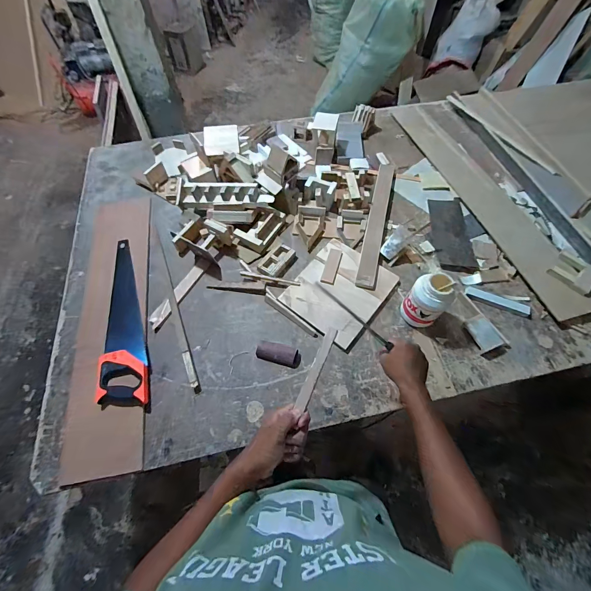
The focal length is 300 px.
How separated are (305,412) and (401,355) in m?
0.238

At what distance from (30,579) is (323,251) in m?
1.813

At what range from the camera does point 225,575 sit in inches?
10.83

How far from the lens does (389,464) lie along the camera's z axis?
123.9cm

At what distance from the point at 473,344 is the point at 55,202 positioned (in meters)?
2.858

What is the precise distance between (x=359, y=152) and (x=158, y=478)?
168.5cm

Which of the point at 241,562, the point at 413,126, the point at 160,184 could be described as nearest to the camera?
the point at 241,562

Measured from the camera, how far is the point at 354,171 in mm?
1045

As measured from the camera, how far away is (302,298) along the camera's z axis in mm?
847

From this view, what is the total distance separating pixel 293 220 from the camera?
3.258 feet

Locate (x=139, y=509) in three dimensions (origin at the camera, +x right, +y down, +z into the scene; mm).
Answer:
(-706, 970, 1339)

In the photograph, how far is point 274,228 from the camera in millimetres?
958

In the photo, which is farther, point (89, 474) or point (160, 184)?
point (160, 184)

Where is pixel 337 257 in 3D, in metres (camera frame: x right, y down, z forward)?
(0.127, -0.115, 0.895)

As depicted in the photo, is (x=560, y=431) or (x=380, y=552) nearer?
(x=380, y=552)

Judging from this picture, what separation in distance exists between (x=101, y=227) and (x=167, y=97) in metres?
1.037

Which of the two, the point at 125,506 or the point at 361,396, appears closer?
the point at 361,396

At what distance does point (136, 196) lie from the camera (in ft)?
3.525

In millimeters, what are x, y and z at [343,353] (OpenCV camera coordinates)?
(125, 150, 770)

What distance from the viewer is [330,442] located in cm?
137.2

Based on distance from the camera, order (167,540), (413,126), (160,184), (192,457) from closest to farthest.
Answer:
(167,540)
(192,457)
(160,184)
(413,126)

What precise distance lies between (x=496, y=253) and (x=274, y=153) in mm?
751

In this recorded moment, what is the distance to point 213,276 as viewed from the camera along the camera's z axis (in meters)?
0.903
